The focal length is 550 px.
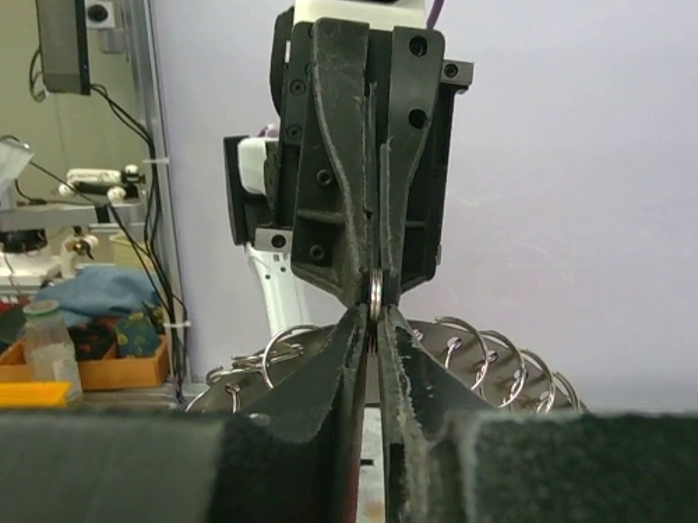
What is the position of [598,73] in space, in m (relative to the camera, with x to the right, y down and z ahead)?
(0.351, -0.265, 0.741)

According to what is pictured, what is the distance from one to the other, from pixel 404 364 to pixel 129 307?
1.03m

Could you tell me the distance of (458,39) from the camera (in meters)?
0.74

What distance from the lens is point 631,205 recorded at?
2.618ft

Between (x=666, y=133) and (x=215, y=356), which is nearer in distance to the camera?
(x=666, y=133)

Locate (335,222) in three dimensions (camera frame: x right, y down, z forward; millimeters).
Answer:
(-5, -15, 211)

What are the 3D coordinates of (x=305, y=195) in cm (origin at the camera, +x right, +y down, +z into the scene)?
(-1.7, -2.6, 21.5)

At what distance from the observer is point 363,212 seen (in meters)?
0.17

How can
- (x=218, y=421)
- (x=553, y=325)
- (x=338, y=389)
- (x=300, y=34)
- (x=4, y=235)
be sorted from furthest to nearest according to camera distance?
(x=4, y=235), (x=553, y=325), (x=300, y=34), (x=338, y=389), (x=218, y=421)

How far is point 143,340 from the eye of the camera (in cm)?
95.9

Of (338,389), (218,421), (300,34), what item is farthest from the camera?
(300,34)

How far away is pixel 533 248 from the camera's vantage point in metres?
0.83

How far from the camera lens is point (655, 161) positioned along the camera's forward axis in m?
0.77

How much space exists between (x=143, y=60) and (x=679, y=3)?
0.74 metres

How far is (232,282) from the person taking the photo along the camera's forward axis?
2.874 feet

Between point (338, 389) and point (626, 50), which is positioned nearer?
point (338, 389)

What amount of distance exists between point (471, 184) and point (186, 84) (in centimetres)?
43.6

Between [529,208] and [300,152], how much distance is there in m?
0.66

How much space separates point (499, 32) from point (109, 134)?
203.9cm

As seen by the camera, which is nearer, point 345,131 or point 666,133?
point 345,131

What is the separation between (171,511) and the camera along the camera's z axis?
3.2cm

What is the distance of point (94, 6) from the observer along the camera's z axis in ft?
2.35

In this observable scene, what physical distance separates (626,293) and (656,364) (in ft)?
0.47
